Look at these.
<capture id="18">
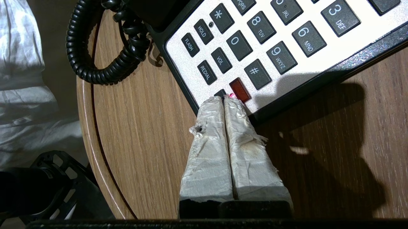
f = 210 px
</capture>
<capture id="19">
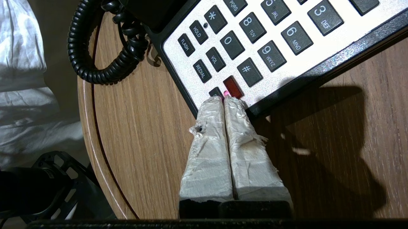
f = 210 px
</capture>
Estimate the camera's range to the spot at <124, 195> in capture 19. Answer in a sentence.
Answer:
The estimated depth of the spot at <124, 195> in capture 19 from the camera is 22.1 centimetres.
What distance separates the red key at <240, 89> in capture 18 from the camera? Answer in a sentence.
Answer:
The depth of the red key at <240, 89> in capture 18 is 12.1 centimetres.
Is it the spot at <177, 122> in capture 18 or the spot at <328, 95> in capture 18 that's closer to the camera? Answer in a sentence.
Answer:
Looking at the spot at <177, 122> in capture 18 and the spot at <328, 95> in capture 18, the camera sits closer to the spot at <328, 95> in capture 18.
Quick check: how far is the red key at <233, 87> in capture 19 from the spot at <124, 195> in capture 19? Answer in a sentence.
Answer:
The actual distance between the red key at <233, 87> in capture 19 and the spot at <124, 195> in capture 19 is close to 17.4 centimetres.
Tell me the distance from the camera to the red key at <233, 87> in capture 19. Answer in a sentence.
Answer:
The red key at <233, 87> in capture 19 is at a depth of 12.7 centimetres.
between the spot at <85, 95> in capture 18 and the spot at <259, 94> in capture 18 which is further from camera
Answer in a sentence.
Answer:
For the spot at <85, 95> in capture 18 versus the spot at <259, 94> in capture 18, the deeper object is the spot at <85, 95> in capture 18.
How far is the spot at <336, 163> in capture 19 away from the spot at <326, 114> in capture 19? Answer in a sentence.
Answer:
Going straight from the spot at <336, 163> in capture 19 to the spot at <326, 114> in capture 19 covers 3.4 centimetres.
